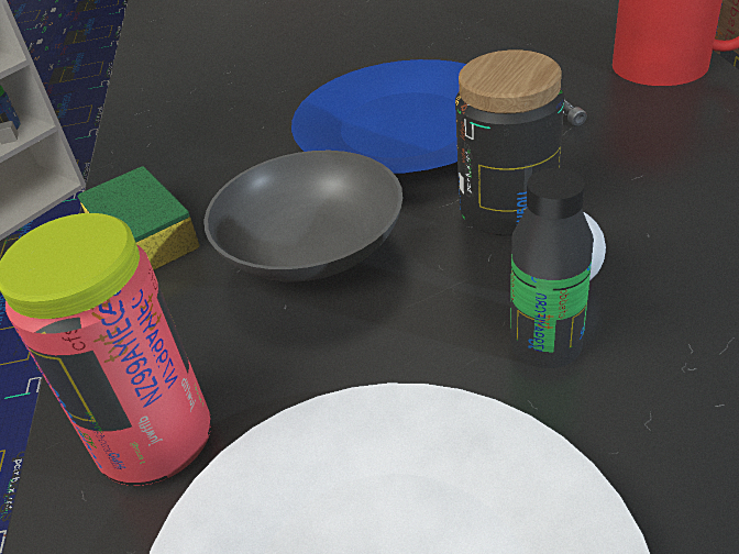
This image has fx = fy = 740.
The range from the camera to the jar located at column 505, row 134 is 51 cm.
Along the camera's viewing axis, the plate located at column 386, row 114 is 73 cm out.
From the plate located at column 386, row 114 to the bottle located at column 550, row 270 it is 36 cm.
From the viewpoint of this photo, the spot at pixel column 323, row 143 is 68 cm away.
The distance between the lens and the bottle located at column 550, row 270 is 42 cm.
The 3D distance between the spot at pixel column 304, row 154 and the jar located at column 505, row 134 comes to 18 cm.
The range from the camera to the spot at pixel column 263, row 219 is 61 cm.
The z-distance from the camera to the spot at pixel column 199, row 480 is 41 cm.
